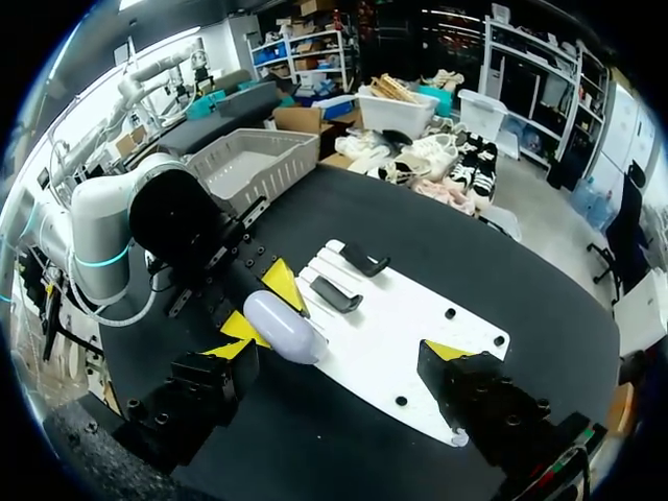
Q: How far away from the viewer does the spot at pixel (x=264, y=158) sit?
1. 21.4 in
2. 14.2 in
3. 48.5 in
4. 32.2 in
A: 1
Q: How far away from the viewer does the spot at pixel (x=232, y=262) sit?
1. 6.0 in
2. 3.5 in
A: 1
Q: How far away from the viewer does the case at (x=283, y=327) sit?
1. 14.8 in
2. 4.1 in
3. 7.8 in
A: 2
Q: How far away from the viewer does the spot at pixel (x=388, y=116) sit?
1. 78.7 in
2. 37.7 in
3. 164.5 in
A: 2
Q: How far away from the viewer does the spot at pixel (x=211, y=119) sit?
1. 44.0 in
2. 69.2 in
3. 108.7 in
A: 1
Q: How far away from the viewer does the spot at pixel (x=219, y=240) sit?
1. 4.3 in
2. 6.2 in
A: 2
